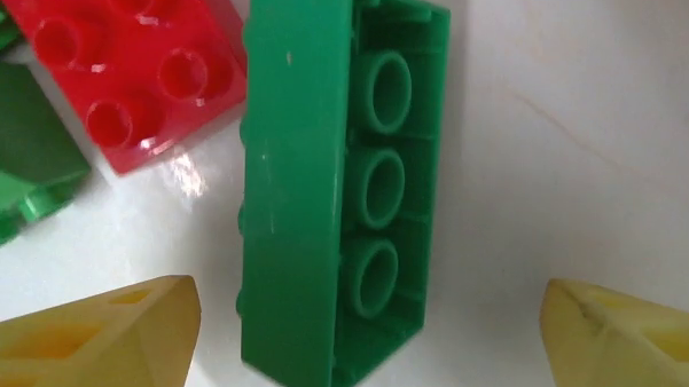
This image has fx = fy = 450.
Is the green brick at column 345, row 186 farther than 18 mm from the gripper's fingertips by straight-line distance?
=> yes
Within the camera frame, is the green brick at column 345, row 186 situated up or down from the red brick at column 116, row 24?
=> down
Is the green brick at column 345, row 186 on the right-hand or left-hand side of the red brick at column 116, row 24 in this picture?
=> right
Would moving the gripper ahead by 20 mm carry its fingertips past the red brick at column 116, row 24?
=> yes
